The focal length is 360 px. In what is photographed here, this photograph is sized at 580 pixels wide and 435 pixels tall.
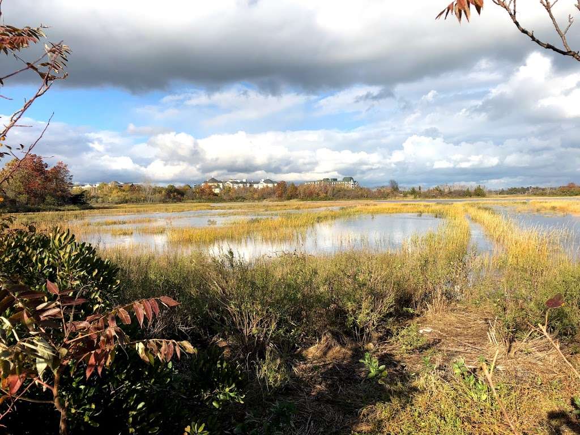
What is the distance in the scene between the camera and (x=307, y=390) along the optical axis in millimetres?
3621

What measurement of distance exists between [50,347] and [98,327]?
0.32m

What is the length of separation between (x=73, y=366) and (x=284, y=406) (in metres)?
1.68

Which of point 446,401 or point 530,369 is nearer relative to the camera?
point 446,401

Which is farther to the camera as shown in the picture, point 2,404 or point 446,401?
point 446,401

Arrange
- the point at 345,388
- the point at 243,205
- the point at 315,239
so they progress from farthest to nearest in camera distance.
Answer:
the point at 243,205
the point at 315,239
the point at 345,388

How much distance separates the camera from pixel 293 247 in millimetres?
14555

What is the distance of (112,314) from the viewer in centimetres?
134

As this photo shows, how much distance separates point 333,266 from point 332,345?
2.52 metres

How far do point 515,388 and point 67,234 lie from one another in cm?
444

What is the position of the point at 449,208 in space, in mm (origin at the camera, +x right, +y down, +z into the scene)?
(16412, -904, 36656)

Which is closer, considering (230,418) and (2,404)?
(2,404)

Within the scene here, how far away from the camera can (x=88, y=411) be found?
1.73 metres

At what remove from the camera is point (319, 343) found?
4617mm

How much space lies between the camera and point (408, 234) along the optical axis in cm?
1811

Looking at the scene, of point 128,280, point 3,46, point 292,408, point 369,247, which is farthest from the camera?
point 369,247

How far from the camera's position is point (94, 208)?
5347 centimetres

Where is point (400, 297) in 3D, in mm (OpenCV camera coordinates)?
(1982, 1435, 6375)

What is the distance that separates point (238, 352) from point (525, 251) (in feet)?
28.1

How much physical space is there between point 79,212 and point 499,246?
45.6 meters

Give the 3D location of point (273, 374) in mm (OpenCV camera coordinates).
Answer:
(-167, 1569, 3568)

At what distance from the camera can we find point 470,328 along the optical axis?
202 inches

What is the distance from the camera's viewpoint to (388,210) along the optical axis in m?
38.8
